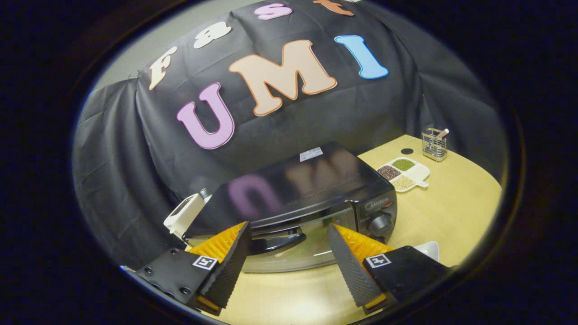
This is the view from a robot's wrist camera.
in the picture how much farther away the point at (364, 116) is than the point at (278, 239)
Give it in cm.
about 40.1cm
How far is the point at (364, 116) away from the point at (280, 173)? Give it in cm.
about 51.1cm
how much further is the point at (187, 142) than the point at (357, 249) from the cam
Give it in cm.
about 51.0cm
What is the distance between the camera and the point at (229, 132)? Give it in cm.
about 58.2cm
How far are the point at (357, 249) and the point at (187, 142) from each other? Give it in cm.
about 80.0cm
What distance separates the point at (408, 170) from the camera? Give it in cm.
about 36.8cm
What distance is the point at (280, 173) from the camera at? Give it in cm.
about 27.4cm
